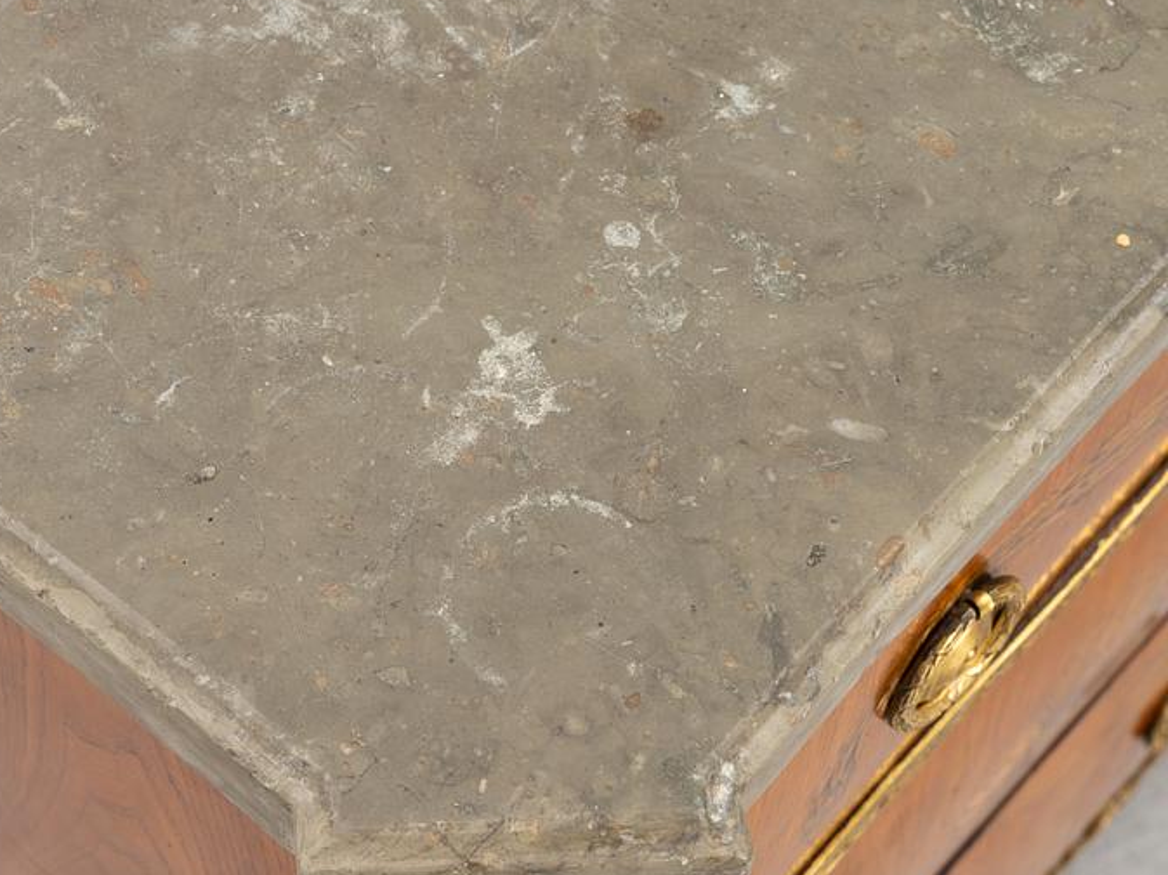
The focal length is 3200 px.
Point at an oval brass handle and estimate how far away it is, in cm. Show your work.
Location: (955, 653)
Endpoints: (892, 726), (1017, 580)
Span in the image = √((1017 - 892)² + (726 - 580)²) = 192 px
Real span ≈ 5.6 cm
Distance from the camera = focal length · real span / span in the image = 3200 · 5.6 / 192 = 93.3 cm
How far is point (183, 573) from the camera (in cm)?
83.3
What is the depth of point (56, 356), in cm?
86.4
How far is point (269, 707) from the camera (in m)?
0.814
